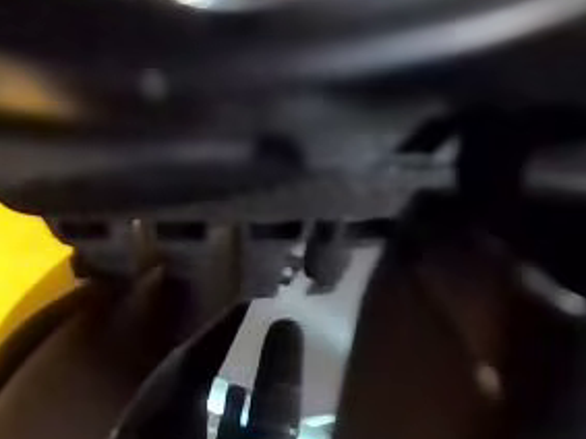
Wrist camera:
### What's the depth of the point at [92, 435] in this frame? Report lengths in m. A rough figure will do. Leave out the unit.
0.14

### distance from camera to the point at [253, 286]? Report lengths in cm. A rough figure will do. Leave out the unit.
13

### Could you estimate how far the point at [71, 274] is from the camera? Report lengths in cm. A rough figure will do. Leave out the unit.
17

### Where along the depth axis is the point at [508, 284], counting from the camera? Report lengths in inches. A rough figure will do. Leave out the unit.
2

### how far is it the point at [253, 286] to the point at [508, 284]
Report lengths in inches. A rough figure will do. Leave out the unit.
4

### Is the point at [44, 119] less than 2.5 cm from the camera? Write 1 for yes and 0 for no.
0

